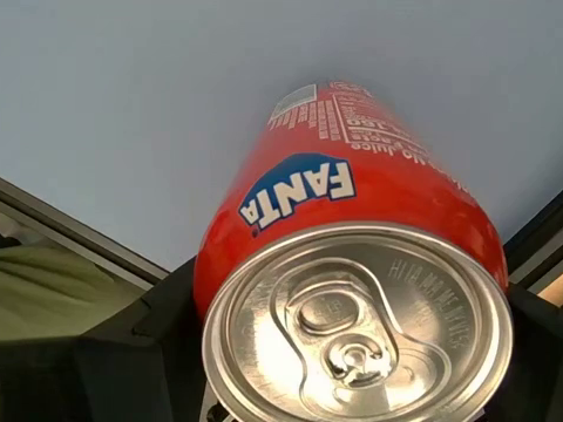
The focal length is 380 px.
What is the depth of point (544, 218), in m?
0.183
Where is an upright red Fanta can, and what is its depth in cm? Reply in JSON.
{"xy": [351, 281], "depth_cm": 6.5}
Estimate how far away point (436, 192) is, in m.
0.068
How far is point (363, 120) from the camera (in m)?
0.094
